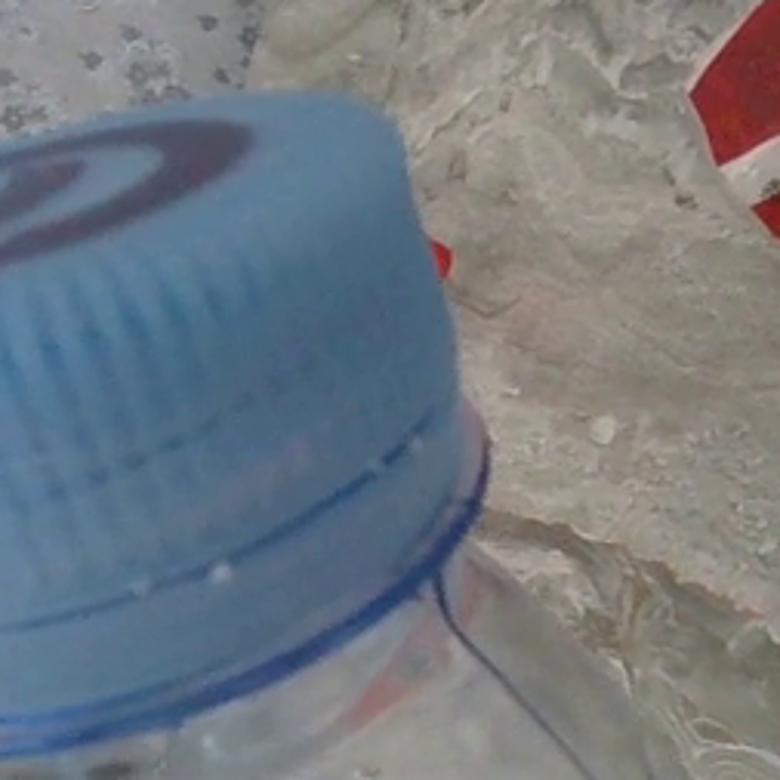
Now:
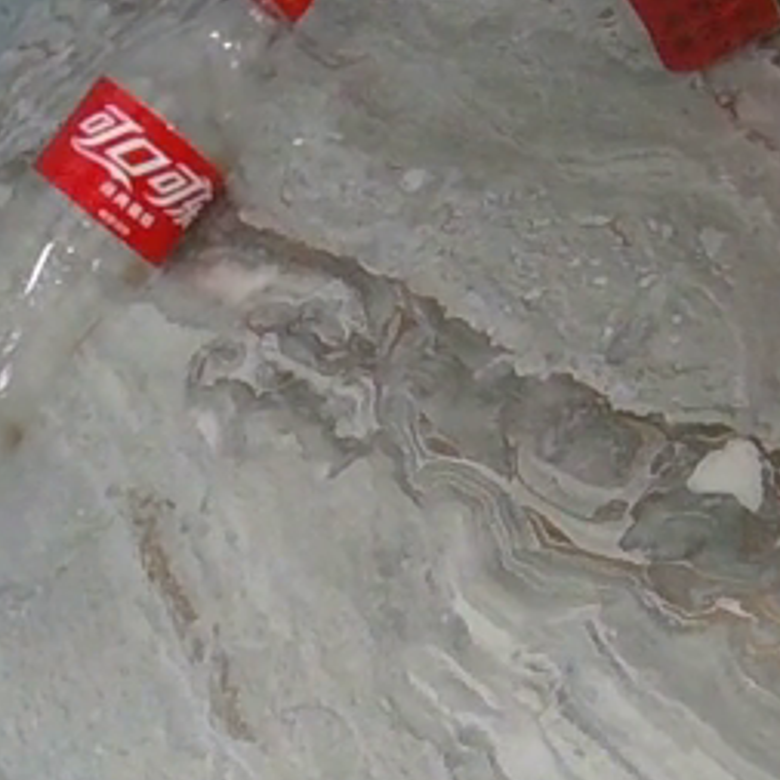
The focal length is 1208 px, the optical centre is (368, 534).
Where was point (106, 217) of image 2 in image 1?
hidden
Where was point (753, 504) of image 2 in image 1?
out of view
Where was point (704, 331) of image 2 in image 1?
out of view
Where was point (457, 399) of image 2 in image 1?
[718, 675]
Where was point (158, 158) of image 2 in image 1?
hidden
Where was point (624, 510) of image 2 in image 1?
out of view
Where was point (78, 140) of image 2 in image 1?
hidden
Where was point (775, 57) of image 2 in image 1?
out of view
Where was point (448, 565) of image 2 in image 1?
out of view
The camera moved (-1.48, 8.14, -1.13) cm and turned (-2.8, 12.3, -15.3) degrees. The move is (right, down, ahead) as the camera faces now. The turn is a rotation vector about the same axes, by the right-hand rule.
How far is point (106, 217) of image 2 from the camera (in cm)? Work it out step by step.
Match in image 1: hidden, so can't triangulate
Depth: about 45.3 cm
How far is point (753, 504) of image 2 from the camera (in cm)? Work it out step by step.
Match in image 1: out of view, so can't triangulate
Depth: about 30.6 cm
